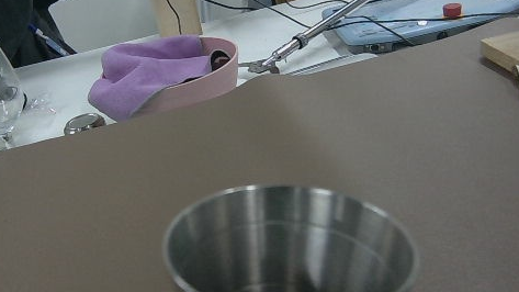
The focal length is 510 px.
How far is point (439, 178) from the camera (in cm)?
35.9
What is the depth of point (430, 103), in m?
0.453
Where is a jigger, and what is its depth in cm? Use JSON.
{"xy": [293, 278], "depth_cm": 21.7}
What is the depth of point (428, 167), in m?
0.371
